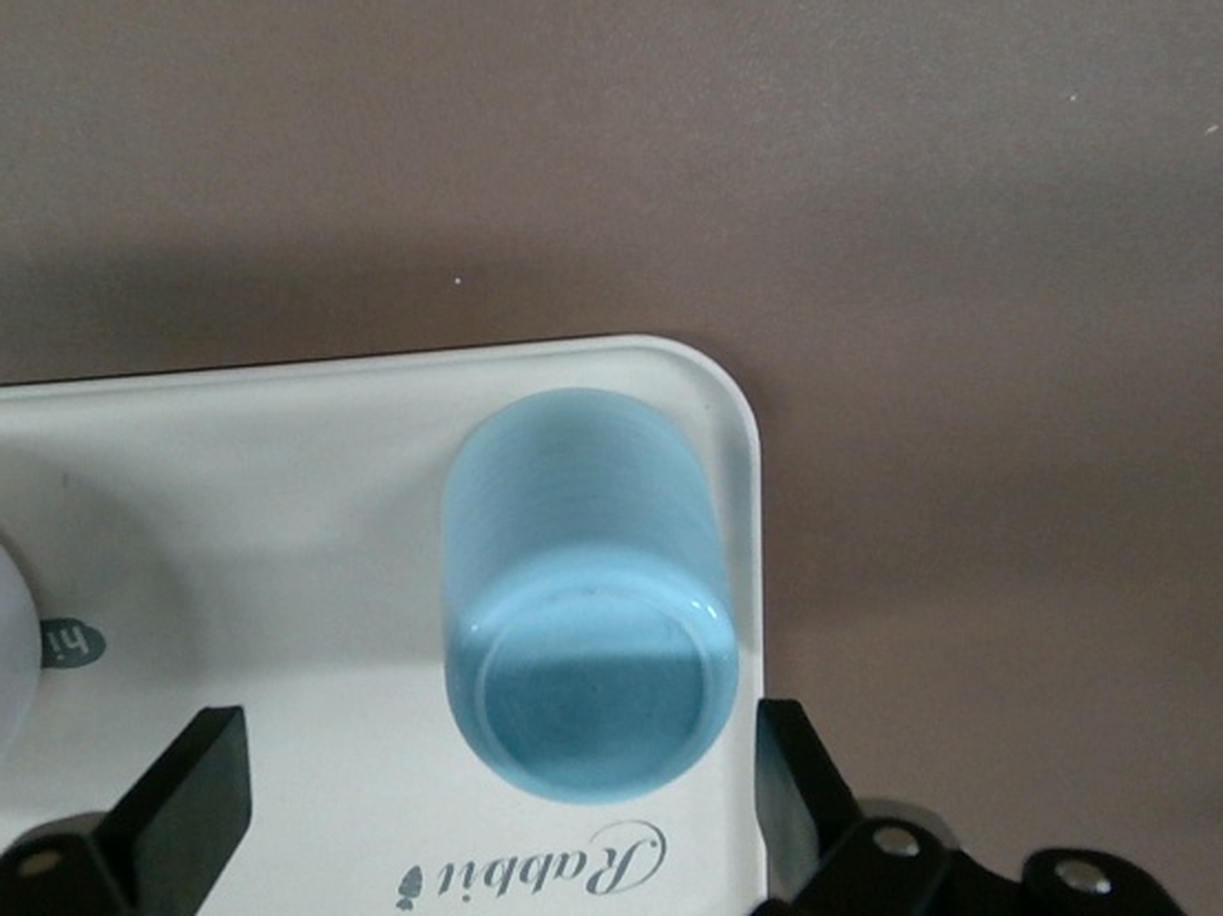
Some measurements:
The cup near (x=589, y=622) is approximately 2.2 inches in width.
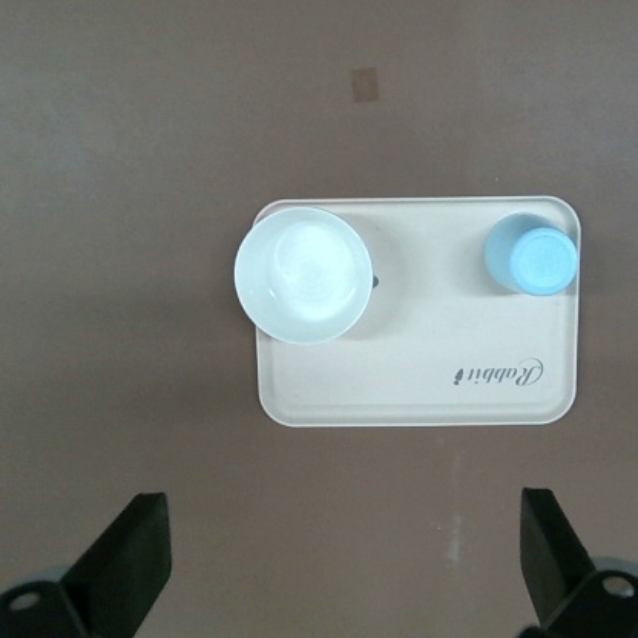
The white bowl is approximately 4.6 inches in width.
